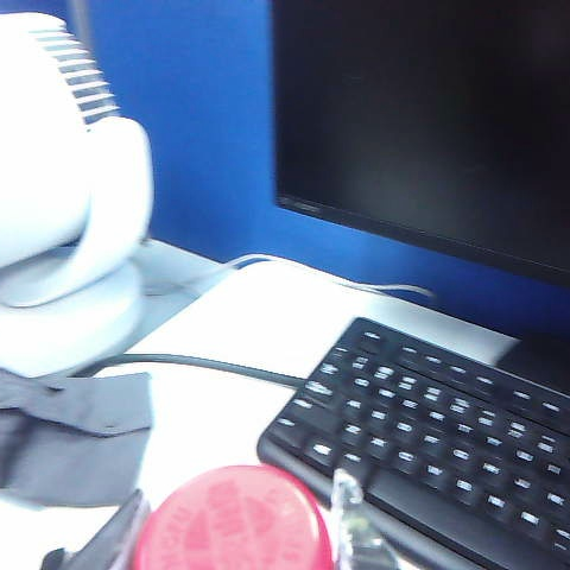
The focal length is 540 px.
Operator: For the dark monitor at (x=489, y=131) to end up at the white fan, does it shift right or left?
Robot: Left
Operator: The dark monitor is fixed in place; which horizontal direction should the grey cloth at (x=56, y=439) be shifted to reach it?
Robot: Right
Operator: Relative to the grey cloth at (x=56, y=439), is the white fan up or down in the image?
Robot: Up
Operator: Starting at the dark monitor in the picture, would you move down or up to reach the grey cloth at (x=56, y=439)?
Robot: Down
